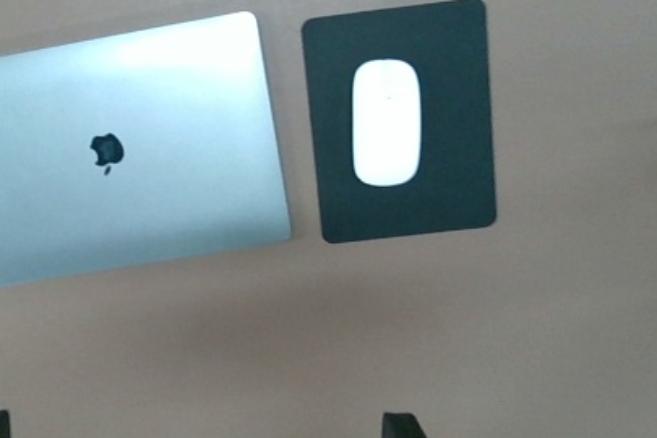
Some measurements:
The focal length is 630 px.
Estimate how far from the lens the mouse is. Reply in plain English. It's roughly 56.9 cm from the lens.
Width of the mat please. Reply in plain English. Best guess: 16.0 cm.
10 cm of clearance, enough for the mouse? yes
What's the real length of the mouse, longest dimension? Reply in plain English. Looks like 11.4 cm.
Length of the straight line joining the mouse at pixel (x=388, y=124) and the mat at pixel (x=443, y=55)? Reply in plain English. Roughly 7.6 cm.
